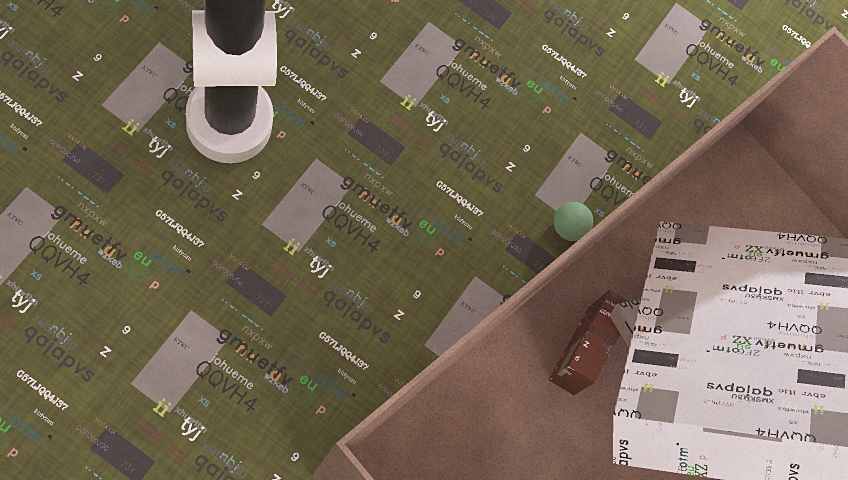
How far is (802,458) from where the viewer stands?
3.284 feet

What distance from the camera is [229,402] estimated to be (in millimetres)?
1197

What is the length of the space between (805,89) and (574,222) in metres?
0.261

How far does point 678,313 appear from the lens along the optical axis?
3.701 feet

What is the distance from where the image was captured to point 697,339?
1.097 meters

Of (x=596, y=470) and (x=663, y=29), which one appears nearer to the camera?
(x=596, y=470)

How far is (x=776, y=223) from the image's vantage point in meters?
1.346

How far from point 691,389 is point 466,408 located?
260mm

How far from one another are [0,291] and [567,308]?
0.548 metres

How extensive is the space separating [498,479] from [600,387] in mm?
140

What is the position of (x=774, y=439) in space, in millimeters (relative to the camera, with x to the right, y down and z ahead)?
(275, 157, 998)

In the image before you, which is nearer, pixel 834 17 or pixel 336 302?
pixel 336 302

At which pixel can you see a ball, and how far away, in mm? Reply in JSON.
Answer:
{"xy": [573, 221], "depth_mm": 1269}

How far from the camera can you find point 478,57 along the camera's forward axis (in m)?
1.347

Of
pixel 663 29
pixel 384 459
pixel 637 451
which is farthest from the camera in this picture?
pixel 663 29

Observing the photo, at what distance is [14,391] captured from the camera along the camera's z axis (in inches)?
45.94

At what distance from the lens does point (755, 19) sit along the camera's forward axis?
4.655 feet

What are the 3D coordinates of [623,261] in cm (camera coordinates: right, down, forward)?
(20.4, 2.2, 130.3)
